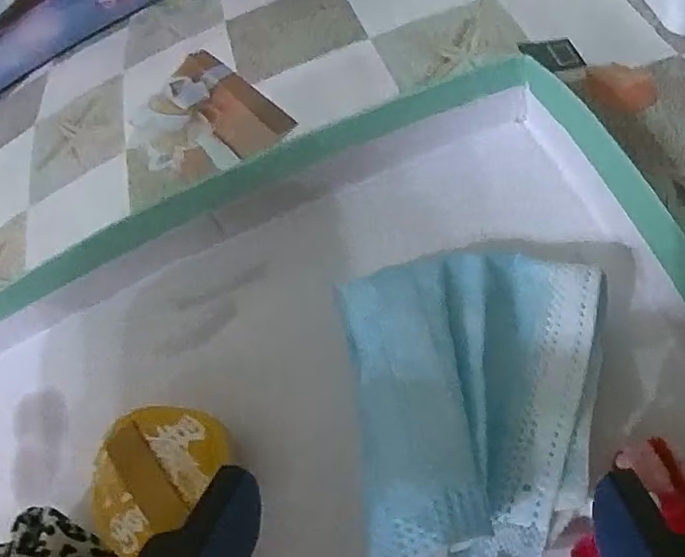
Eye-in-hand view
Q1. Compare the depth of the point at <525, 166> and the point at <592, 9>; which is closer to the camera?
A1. the point at <525, 166>

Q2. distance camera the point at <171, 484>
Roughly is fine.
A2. ~16 centimeters

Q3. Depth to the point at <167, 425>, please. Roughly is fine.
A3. ~17 centimeters

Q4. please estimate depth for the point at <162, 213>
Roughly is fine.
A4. ~20 centimeters

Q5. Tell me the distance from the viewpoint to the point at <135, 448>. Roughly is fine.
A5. ~17 centimeters

